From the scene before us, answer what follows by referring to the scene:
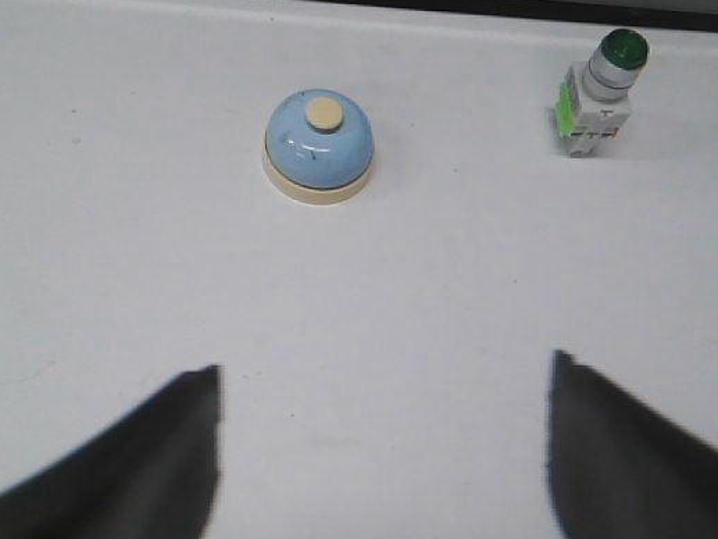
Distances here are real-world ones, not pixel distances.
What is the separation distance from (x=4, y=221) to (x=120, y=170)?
0.061 metres

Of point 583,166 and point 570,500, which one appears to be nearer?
point 570,500

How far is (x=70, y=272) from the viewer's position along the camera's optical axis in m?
0.344

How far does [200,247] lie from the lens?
1.180ft

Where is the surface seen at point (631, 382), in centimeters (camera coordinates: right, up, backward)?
(14.5, -6.0, -36.1)

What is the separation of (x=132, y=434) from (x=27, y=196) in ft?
0.999

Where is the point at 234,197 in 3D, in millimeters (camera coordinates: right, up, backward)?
(-68, 39, -375)

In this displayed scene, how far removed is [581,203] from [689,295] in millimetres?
81

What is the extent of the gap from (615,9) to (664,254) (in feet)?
0.621

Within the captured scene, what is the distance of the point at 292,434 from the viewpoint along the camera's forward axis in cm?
32.6

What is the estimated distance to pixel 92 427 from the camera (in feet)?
1.033

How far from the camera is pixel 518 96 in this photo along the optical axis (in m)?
0.435

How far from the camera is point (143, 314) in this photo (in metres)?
0.340

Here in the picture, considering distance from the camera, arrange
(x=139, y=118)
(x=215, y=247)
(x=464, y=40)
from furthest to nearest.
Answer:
(x=464, y=40)
(x=139, y=118)
(x=215, y=247)

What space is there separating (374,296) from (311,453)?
0.286 feet

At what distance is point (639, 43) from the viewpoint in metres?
0.352

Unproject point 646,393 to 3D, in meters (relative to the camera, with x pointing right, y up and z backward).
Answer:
(0.153, -0.066, -0.360)

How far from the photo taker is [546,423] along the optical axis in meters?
0.346

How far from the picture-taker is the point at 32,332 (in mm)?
329

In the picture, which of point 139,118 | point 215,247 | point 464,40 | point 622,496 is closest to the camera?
point 622,496

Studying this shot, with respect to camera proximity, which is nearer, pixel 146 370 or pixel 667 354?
pixel 146 370

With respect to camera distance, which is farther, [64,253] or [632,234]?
[632,234]

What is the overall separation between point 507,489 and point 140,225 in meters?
0.227
